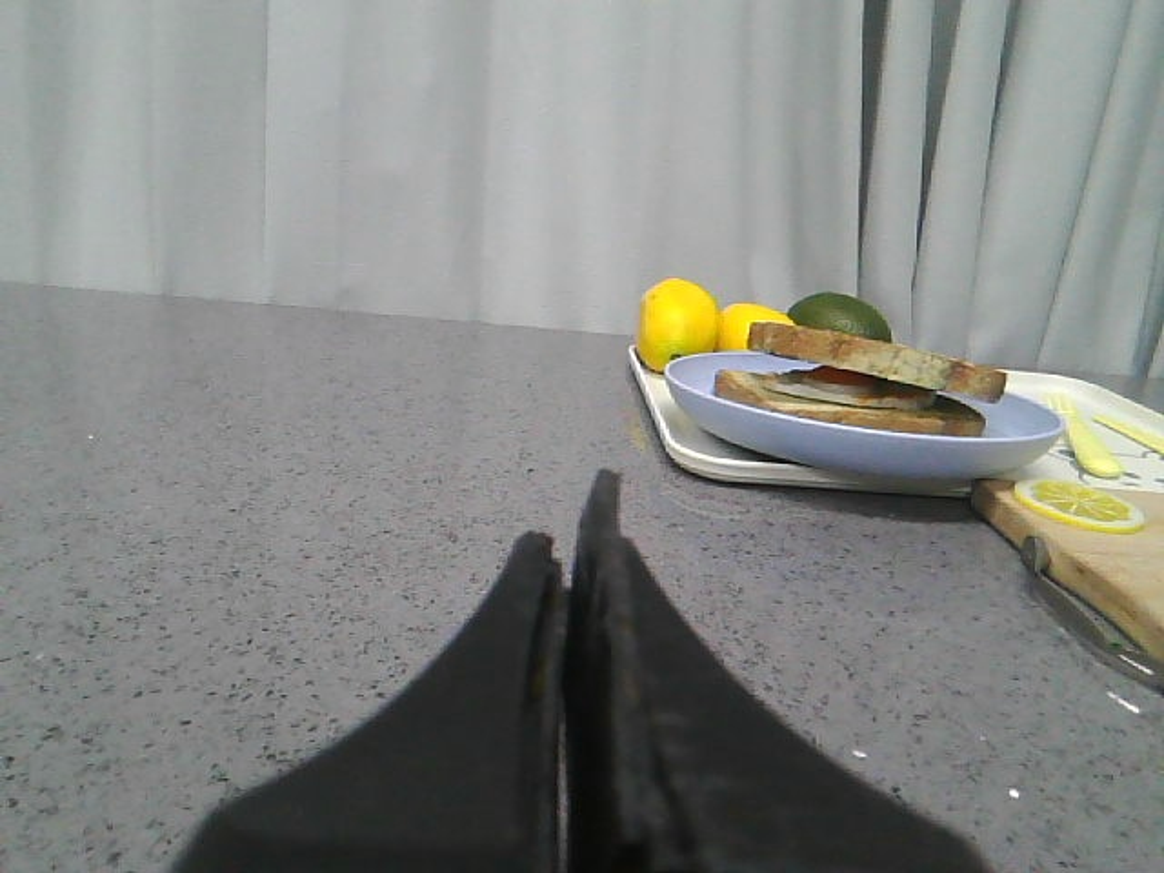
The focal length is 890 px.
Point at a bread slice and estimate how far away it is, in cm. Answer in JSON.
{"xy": [895, 362], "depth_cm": 48.8}
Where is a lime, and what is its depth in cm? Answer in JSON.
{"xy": [826, 310], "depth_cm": 67.3}
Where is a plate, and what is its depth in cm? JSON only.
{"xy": [770, 435], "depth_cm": 45.1}
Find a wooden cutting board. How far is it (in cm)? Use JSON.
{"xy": [1113, 571], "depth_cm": 37.3}
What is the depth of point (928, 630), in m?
0.35
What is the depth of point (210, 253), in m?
0.76
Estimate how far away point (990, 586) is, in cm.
38.8
